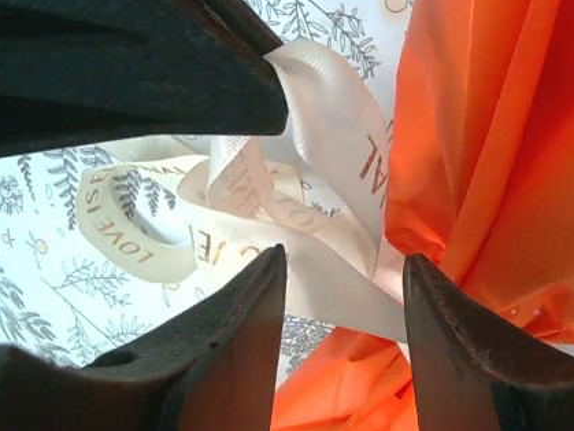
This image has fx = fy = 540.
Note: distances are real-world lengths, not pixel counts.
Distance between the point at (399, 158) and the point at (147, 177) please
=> 14.3 cm
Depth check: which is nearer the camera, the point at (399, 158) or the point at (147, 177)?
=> The point at (399, 158)
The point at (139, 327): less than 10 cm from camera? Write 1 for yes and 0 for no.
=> 0
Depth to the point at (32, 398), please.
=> 4.0 cm
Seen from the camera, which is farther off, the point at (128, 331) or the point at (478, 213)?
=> The point at (128, 331)
